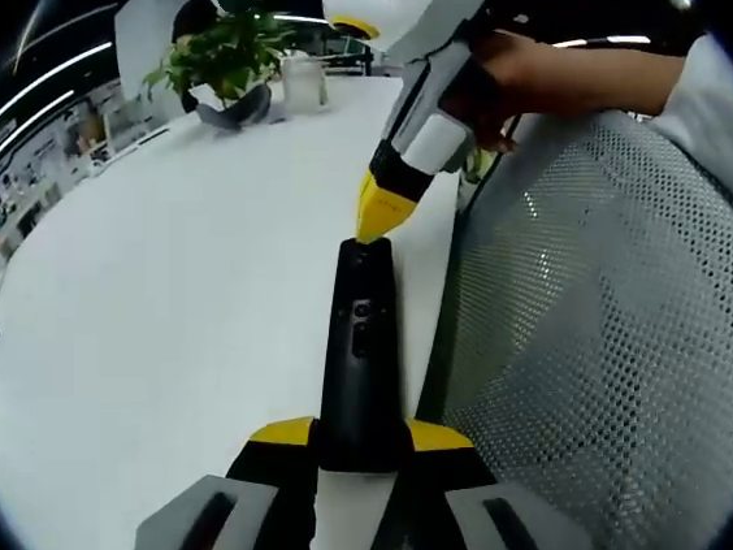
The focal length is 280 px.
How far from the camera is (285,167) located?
12.99 inches

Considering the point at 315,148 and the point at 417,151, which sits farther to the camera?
the point at 315,148

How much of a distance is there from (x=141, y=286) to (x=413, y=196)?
0.791 feet

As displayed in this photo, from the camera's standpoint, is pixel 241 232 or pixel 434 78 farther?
pixel 241 232

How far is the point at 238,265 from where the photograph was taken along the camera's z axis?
0.204 m

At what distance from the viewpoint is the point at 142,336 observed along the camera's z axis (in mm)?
154

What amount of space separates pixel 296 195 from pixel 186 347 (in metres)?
0.187

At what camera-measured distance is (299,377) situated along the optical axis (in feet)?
0.471

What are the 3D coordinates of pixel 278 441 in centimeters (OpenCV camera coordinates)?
(-3.1, 5.8, 8.0)

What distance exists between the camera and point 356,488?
0.101 m

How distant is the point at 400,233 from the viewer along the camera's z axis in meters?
0.229

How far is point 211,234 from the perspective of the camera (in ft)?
0.768

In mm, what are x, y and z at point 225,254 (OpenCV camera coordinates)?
(-121, -18, 214)

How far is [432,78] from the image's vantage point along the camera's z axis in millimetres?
109

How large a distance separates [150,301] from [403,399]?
0.210 metres

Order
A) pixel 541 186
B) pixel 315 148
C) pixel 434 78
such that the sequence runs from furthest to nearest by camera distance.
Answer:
pixel 315 148 → pixel 541 186 → pixel 434 78

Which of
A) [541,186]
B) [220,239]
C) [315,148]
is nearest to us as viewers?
[541,186]

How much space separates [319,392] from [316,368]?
1.4cm

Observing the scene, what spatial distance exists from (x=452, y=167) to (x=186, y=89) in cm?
66.6

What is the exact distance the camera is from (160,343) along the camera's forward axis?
151 millimetres

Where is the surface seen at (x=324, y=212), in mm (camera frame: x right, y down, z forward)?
(-40, -59, 252)

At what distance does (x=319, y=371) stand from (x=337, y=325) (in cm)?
3.2

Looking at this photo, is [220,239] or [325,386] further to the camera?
[220,239]
